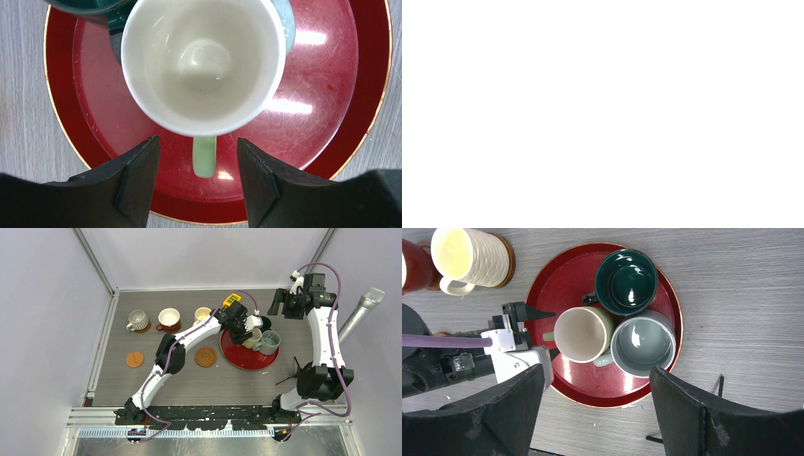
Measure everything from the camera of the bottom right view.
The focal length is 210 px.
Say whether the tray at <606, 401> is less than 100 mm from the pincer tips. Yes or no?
No
